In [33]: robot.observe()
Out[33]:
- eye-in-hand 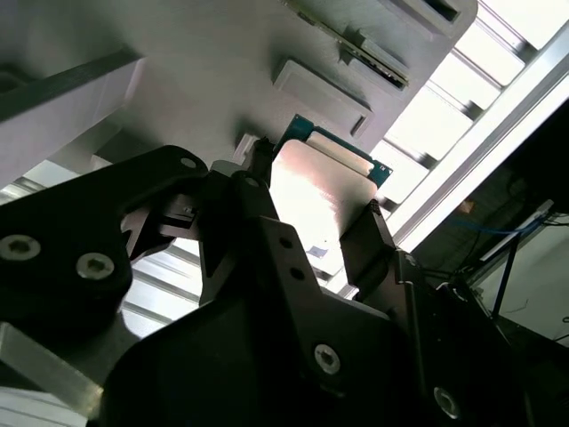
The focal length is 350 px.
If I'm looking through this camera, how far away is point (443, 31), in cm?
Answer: 16.5 centimeters.
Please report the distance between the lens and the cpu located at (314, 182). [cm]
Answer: 14.1 centimeters.
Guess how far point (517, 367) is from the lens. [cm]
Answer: 8.5 centimeters.
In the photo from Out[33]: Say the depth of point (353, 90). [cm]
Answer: 19.9 centimeters.
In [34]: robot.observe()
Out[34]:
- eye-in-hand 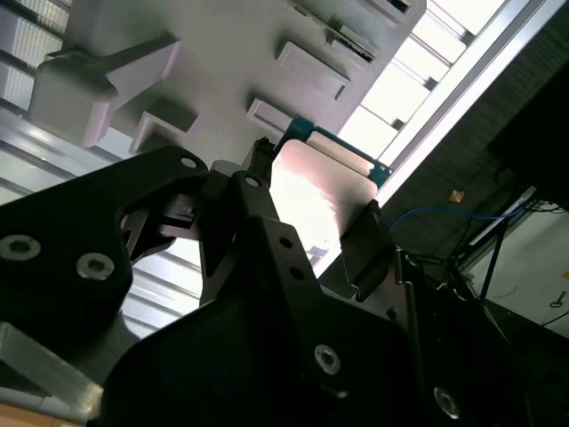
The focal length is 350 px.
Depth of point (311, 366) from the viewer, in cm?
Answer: 6.0 centimeters.
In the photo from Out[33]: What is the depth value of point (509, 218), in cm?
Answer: 122.8 centimeters.
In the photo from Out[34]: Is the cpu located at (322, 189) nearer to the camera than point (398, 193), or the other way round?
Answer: The cpu located at (322, 189).
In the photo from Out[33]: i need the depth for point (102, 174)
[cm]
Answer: 8.8 centimeters.
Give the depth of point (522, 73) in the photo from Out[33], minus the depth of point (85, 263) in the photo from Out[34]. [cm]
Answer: 13.7 centimeters.
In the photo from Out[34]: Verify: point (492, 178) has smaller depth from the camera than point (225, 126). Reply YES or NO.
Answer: NO.
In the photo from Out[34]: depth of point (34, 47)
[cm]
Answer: 26.6 centimeters.
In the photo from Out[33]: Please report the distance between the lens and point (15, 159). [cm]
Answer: 11.4 centimeters.
